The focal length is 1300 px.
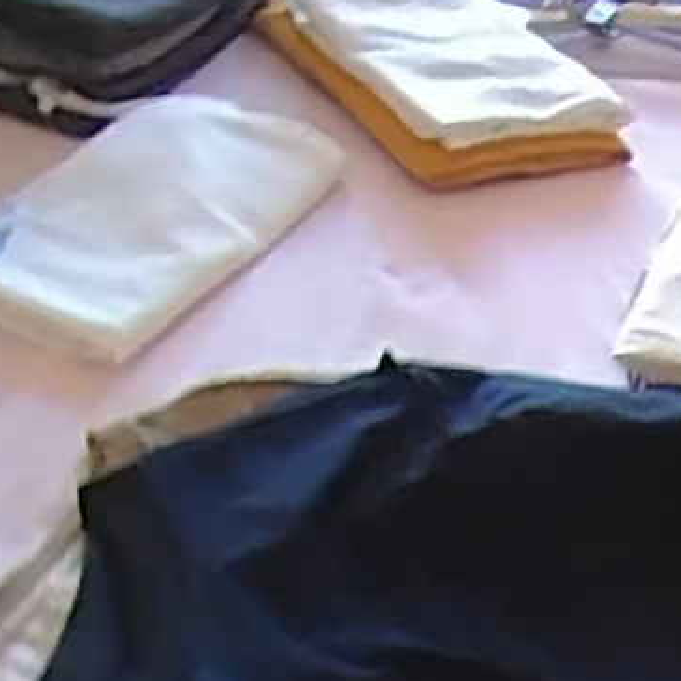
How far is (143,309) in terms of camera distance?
0.668m

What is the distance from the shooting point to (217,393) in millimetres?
621

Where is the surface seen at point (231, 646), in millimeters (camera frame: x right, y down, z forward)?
(-42, 117, 497)

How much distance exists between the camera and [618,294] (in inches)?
29.14

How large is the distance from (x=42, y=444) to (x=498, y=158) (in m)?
0.369

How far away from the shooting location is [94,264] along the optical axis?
0.694m

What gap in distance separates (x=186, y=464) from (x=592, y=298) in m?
0.278

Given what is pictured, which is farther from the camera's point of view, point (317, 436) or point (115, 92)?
point (115, 92)

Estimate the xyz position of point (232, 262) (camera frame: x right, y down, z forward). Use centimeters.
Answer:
(-5.9, -4.2, 71.7)

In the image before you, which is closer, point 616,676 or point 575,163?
point 616,676

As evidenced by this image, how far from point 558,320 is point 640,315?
0.051 m

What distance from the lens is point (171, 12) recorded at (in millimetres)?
897

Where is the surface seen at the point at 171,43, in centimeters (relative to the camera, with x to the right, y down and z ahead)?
(-11.4, -20.0, 89.1)

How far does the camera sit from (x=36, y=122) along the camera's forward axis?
85.4cm

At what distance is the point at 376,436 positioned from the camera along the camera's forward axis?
0.576 meters

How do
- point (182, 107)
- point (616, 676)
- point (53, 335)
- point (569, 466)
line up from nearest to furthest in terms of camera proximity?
point (616, 676)
point (569, 466)
point (53, 335)
point (182, 107)

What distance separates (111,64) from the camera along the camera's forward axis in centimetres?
84.2

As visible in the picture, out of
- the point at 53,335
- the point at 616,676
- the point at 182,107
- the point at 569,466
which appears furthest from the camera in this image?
the point at 182,107

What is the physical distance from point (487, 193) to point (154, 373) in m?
0.288

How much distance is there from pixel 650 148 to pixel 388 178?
198mm

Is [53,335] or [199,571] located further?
[53,335]

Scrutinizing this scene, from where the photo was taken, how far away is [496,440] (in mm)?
561

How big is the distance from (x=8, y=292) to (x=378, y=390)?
19.9 centimetres
